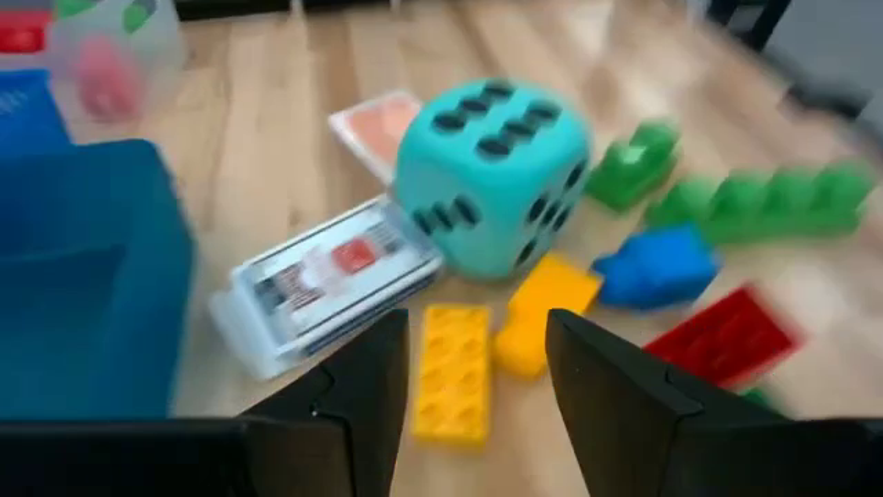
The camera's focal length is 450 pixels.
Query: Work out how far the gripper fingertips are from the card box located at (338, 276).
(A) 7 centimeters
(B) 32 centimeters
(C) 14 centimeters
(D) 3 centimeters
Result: (C) 14 centimeters
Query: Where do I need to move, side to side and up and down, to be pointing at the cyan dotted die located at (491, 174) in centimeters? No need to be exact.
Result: right by 1 centimeter; up by 2 centimeters
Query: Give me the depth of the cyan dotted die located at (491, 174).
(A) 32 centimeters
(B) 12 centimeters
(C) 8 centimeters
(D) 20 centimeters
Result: (D) 20 centimeters
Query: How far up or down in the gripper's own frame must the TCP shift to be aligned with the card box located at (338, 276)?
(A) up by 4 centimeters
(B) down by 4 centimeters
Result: (B) down by 4 centimeters
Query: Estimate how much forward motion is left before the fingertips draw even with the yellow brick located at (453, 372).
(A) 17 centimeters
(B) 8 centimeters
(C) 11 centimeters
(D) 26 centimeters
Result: (B) 8 centimeters
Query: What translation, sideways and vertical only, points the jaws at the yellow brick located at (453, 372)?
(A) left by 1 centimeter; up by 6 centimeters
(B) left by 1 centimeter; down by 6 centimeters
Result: (B) left by 1 centimeter; down by 6 centimeters
